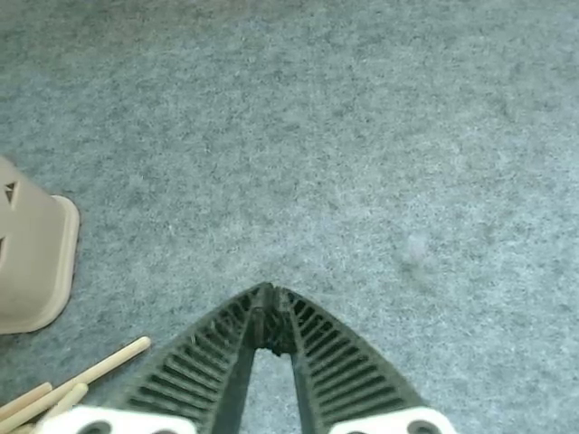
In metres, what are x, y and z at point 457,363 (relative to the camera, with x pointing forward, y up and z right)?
(0.174, -0.062, 0.067)

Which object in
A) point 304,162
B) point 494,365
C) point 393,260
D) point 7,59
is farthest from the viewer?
point 7,59

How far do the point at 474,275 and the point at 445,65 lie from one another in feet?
0.430

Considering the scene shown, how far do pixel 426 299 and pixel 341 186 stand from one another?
0.233 feet

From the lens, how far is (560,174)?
0.210 m

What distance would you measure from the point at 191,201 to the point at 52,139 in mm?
100

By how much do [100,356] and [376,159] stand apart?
16.7cm

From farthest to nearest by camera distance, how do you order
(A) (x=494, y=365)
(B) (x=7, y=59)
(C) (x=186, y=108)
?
(B) (x=7, y=59), (C) (x=186, y=108), (A) (x=494, y=365)

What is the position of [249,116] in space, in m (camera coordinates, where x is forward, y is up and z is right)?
(0.240, 0.060, -0.030)

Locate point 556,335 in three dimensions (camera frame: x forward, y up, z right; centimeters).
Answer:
(17.6, -5.1, 11.0)

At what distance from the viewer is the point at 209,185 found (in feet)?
0.727

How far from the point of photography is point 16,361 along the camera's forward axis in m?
0.189

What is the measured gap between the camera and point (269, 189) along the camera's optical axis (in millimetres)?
218

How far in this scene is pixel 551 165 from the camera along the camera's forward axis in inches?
8.38

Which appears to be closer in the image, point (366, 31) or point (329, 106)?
point (329, 106)

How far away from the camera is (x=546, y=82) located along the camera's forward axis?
0.773 ft

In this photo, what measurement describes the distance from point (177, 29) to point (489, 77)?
20.2 cm

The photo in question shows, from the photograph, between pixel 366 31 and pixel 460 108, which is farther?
pixel 366 31

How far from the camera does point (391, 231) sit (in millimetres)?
203

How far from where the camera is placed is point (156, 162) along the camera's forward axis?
9.10 inches

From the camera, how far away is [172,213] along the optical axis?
0.216 metres

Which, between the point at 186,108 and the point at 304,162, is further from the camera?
the point at 186,108

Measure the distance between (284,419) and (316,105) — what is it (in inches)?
6.57
